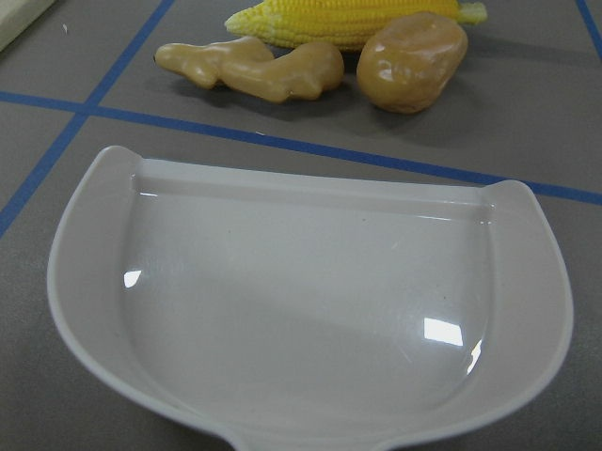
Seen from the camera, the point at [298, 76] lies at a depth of 301 mm.
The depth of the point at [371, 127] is 309 mm.
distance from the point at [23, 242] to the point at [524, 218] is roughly 280 mm
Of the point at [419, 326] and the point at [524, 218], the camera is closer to the point at [419, 326].
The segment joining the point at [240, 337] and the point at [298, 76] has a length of 184 mm.
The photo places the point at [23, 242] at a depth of 236 mm.
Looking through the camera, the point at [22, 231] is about 240 mm away.
